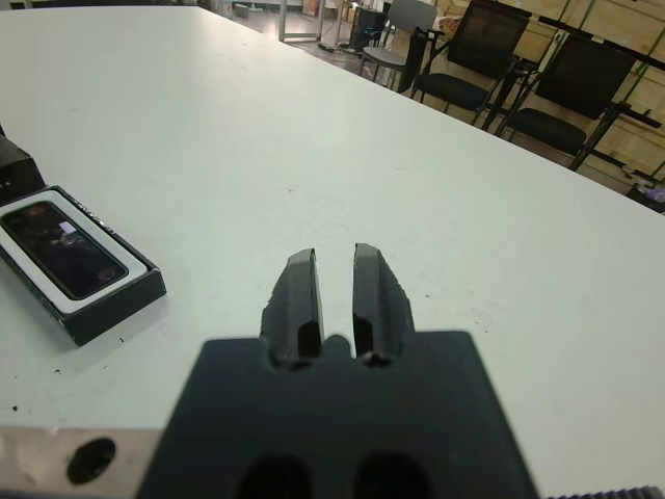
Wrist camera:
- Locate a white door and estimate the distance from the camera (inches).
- Not in frame
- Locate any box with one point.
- (x=104, y=300)
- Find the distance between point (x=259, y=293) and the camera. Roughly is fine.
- Approximately 8 inches
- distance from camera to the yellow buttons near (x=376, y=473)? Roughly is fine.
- Not found
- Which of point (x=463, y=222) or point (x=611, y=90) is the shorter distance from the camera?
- Point (x=463, y=222)
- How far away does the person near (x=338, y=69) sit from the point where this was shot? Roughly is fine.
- Not in frame
